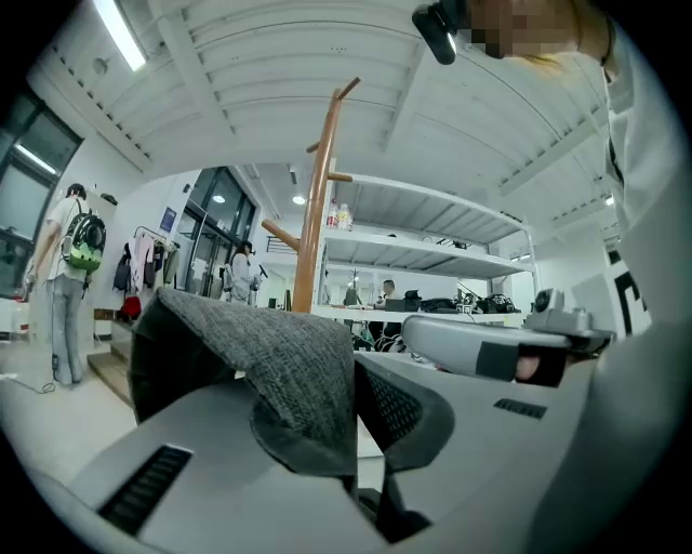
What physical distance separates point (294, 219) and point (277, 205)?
3.342ft

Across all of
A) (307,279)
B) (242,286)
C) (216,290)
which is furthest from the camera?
(216,290)

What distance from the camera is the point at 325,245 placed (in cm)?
103.8

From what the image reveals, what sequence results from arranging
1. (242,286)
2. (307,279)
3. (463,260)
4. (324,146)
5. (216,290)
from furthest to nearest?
(216,290) > (242,286) > (463,260) > (324,146) > (307,279)

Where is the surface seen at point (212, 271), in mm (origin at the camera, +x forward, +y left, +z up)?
(4234, 4104, 139)

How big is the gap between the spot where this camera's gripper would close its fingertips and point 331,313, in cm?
71.1

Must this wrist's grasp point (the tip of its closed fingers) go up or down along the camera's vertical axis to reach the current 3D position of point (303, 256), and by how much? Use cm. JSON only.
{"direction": "up", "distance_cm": 8.3}

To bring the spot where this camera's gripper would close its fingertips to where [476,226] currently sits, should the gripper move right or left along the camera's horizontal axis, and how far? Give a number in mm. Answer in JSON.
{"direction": "right", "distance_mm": 1270}

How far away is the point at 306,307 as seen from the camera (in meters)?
0.249

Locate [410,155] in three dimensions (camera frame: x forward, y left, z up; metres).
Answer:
(1.626, -0.782, 1.449)

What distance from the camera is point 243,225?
18.874 feet

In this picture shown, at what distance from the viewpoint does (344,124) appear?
139.2 cm

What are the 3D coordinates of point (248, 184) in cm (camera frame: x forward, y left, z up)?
(485.4, 344.5, 323.8)

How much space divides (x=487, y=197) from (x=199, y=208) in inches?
233.15

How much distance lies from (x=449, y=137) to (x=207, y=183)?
5.465m

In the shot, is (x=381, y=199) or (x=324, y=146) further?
(x=381, y=199)

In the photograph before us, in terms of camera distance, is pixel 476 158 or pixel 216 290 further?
pixel 216 290

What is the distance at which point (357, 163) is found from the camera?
1759 millimetres

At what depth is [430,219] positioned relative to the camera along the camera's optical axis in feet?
4.372

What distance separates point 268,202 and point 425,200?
278.31 inches

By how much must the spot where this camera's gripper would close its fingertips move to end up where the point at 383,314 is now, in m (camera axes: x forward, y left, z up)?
(0.709, -0.189, -0.148)

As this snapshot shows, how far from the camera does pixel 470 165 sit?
1.581 metres

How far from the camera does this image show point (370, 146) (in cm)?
161.0

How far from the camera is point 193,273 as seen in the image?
3458mm

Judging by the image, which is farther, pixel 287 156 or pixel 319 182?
pixel 287 156

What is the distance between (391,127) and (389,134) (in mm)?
85

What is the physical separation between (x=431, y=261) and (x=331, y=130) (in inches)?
46.32
